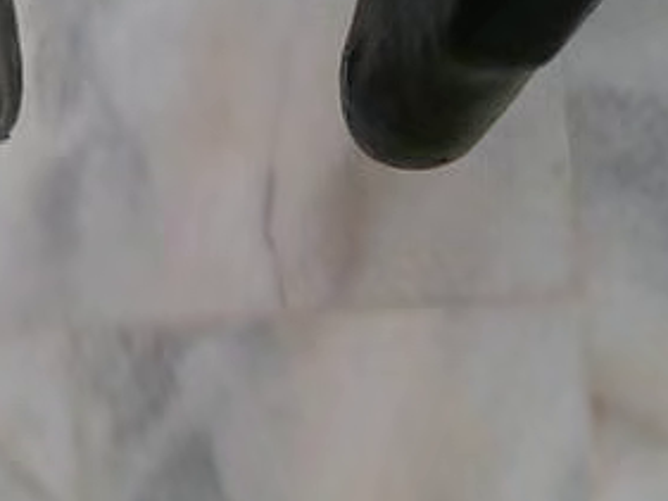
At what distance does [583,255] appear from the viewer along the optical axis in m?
0.654

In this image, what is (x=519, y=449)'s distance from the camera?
2.193ft

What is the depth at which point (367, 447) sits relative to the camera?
26.03 inches

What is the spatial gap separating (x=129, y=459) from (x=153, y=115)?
0.240 metres

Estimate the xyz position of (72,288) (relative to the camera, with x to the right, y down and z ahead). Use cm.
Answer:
(-18.1, 2.7, 63.5)

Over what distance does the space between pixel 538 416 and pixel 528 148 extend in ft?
0.589

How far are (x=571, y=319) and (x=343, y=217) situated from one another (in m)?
0.164

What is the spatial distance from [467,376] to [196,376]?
0.182m

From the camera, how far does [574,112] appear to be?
641 millimetres

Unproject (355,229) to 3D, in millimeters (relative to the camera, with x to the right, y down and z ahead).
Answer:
(12, -15, 643)

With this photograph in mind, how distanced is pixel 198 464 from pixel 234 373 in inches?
2.72

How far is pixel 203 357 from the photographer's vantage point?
0.647 metres

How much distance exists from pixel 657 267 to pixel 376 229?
0.183 m

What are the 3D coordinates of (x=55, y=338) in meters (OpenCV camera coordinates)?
(-0.193, 0.062, 0.638)

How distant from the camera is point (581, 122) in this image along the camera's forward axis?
64.2 centimetres

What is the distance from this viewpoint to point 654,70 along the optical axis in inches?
25.23

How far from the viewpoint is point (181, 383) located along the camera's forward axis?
64.8 centimetres

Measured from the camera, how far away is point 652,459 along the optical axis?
0.675m
